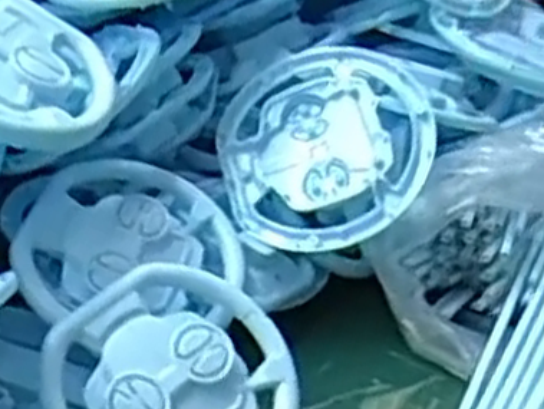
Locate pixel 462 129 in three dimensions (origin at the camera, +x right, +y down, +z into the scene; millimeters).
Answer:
(90, -35, 512)

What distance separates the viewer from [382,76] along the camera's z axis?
0.513 meters

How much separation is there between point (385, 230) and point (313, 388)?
8.4cm

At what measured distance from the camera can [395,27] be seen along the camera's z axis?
627 millimetres

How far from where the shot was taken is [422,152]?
48.9cm

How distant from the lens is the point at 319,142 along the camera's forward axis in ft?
1.665

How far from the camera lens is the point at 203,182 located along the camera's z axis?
1.743 feet

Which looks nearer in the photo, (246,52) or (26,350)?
(26,350)

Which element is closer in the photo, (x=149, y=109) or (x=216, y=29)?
(x=149, y=109)

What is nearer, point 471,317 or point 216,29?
point 471,317

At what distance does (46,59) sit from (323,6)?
25.4 centimetres

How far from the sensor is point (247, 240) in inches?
19.35

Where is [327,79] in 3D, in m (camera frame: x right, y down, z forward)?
(0.027, -0.061, 0.516)

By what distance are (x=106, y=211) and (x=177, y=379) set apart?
9.2 cm

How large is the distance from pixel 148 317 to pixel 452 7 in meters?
0.265

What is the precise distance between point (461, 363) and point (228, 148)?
0.151m

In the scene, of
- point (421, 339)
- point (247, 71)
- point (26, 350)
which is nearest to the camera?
point (26, 350)

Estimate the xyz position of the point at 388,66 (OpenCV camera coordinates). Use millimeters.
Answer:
(55, -67, 516)

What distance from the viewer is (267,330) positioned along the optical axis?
43.3 centimetres

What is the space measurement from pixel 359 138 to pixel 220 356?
5.33 inches

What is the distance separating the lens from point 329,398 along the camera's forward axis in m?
0.467

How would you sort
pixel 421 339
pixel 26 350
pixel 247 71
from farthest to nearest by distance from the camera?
1. pixel 247 71
2. pixel 421 339
3. pixel 26 350

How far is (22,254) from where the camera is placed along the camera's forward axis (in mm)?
429
